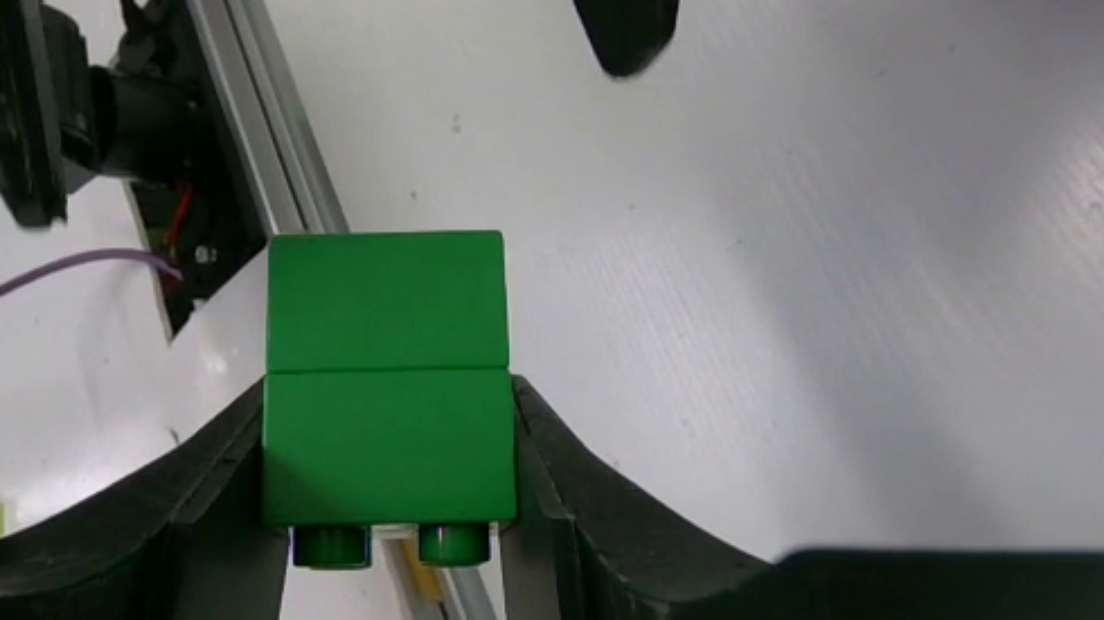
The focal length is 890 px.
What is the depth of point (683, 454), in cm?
32.7
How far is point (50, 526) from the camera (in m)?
0.083
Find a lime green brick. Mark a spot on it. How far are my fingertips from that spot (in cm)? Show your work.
Where the fingertips would meet: at (397, 391), depth ≈ 14.9 cm
Lime green brick: at (363, 447), depth ≈ 10.8 cm
Forward = object depth − fingertip depth = 10.8 − 14.9 = -4.1 cm
Right of the fingertips ≈ -0.3 cm
Down from the fingertips ≈ 0.2 cm
Straight-line distance = √(forward² + right² + down²) = √((-4.1)² + (-0.3)² + 0.2²) = 4.1 cm
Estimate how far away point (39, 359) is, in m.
0.676
